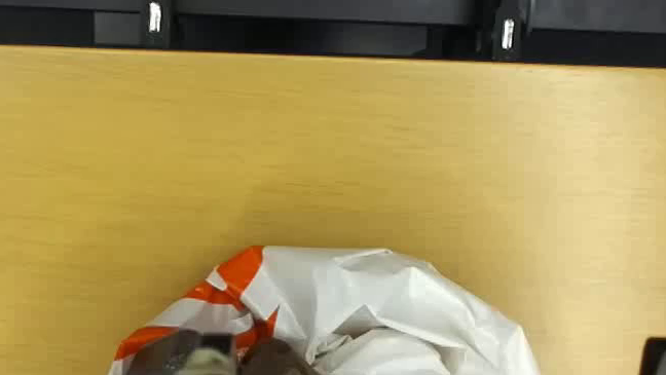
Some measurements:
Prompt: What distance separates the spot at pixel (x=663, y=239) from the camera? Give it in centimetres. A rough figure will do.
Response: I'd say 51 centimetres.

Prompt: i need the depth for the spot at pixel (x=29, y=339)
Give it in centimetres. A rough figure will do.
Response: 47 centimetres from the camera.

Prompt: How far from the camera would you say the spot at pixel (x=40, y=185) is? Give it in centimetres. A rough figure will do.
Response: Looks like 46 centimetres.

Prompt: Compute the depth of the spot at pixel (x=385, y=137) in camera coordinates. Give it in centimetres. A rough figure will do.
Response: The depth is 48 centimetres.

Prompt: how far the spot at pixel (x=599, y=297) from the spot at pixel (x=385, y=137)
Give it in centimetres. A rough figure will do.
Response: roughly 18 centimetres

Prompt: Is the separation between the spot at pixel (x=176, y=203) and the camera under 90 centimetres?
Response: yes

